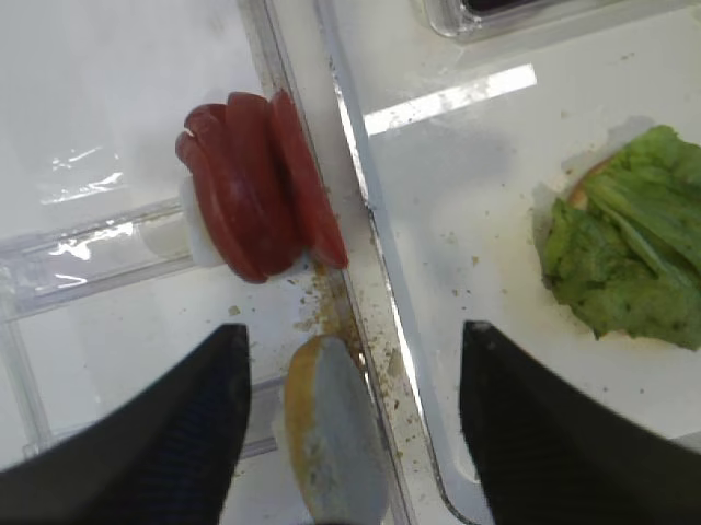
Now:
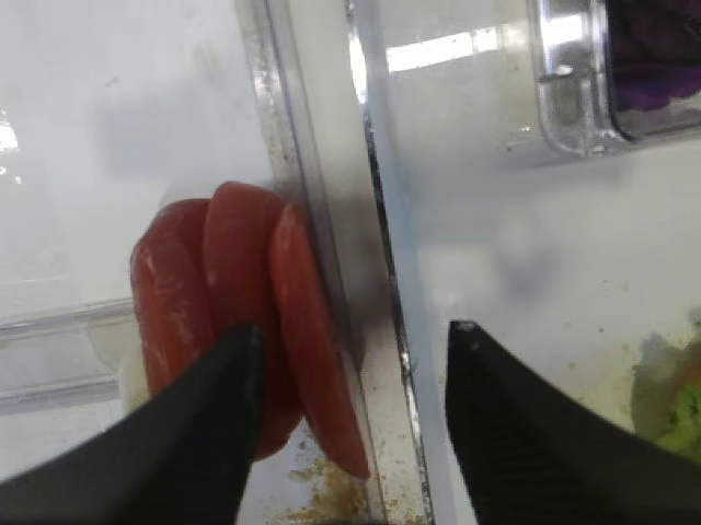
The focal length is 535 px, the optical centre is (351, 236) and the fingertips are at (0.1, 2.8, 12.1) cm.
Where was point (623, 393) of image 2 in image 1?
[526, 228]
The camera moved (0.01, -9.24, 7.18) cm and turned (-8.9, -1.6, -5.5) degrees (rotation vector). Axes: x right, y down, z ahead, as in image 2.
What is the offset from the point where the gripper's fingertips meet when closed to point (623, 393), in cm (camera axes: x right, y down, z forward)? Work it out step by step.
In image 1: (526, 228)
Lens distortion: small
Corrected for the turn = (526, 228) rotated by (8.9, 1.6, 5.5) degrees = (549, 162)
Shift in y = 162 - 393 = -231 px
Pixels from centre = 162 - 236 = -74 px
Depth = (focal length * move down - pixels from centre * move ahead) / shift = (535 * (-9.24) - (-74) * 7.18) / (-231) = (-4943.4 - (-531.32)) / (-231) = -4412.08 / (-231) = 19.1 cm
Right of the camera ~ 9.6 cm
Down from the camera ~ 5.5 cm
Offset = (right, down, depth) - fingertips = (9.6, 5.5, 19.1) - (0.1, 2.8, 12.1) = (9.5, 2.7, 7.0) cm
Would closing now pinch that exact spot? no
